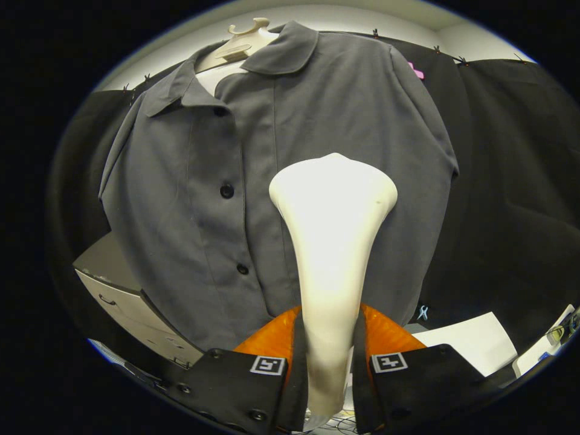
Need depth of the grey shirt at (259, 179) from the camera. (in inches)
Estimated at 7.6 in.
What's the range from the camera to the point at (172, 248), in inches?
It's roughly 9.2 in from the lens.
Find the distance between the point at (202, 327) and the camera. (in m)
0.261 m from the camera.
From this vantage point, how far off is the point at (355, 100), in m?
The depth is 0.157 m.
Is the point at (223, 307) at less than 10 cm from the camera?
No
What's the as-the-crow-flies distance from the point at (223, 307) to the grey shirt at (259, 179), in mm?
Straight line: 206 mm.
